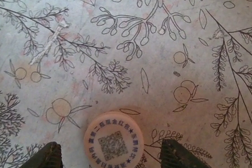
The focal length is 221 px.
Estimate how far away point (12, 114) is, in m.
0.121
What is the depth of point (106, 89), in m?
0.120
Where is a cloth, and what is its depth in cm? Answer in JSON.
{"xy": [95, 25], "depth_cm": 12.5}
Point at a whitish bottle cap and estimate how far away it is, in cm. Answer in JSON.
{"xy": [113, 144], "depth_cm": 10.5}
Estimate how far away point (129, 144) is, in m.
0.105
